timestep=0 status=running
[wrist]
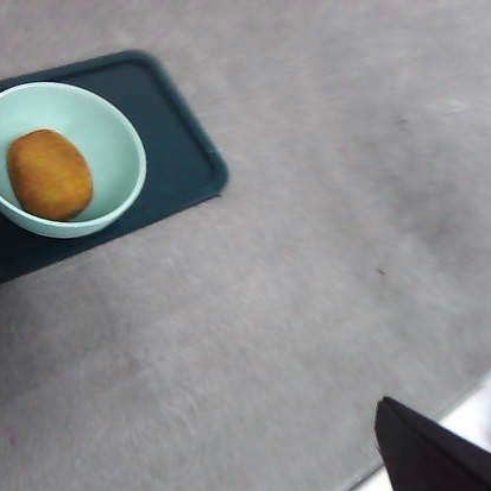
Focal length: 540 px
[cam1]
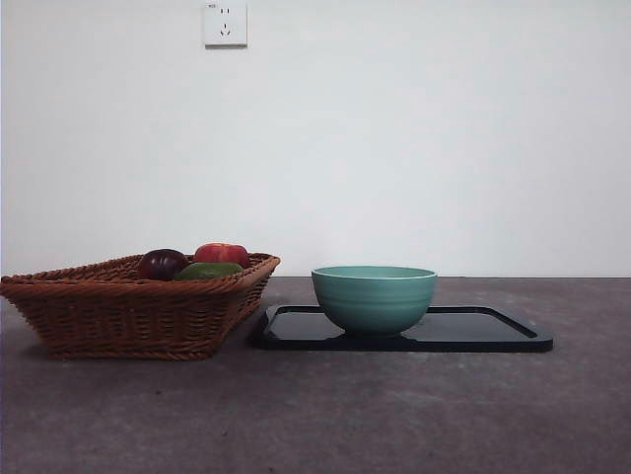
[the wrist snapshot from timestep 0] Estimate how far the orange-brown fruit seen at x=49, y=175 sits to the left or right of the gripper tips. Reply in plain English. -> About 0.093 m left.
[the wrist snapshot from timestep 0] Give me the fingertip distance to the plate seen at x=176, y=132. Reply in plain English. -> Estimated at 0.408 m.
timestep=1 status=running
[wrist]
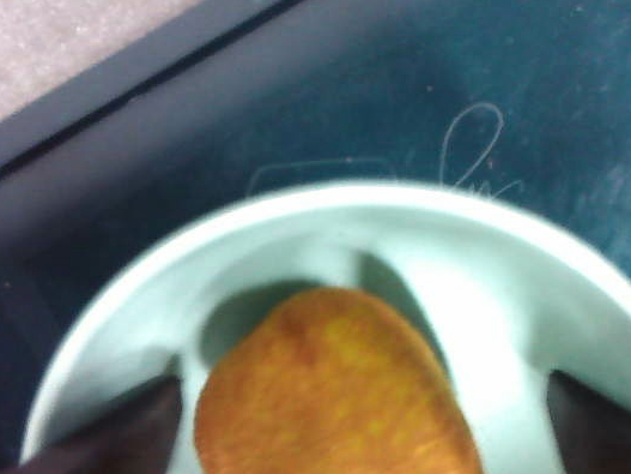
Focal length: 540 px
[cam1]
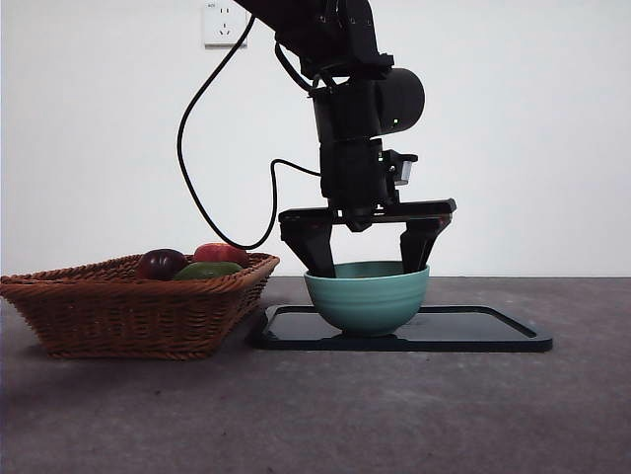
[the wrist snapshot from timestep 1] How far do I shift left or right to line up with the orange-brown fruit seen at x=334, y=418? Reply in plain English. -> Estimate: 0.007 m left.
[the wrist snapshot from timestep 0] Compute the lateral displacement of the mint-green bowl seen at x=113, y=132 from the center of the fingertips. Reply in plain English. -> Looks like 0.052 m left.
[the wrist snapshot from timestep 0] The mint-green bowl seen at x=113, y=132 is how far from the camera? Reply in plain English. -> I'd say 0.423 m.
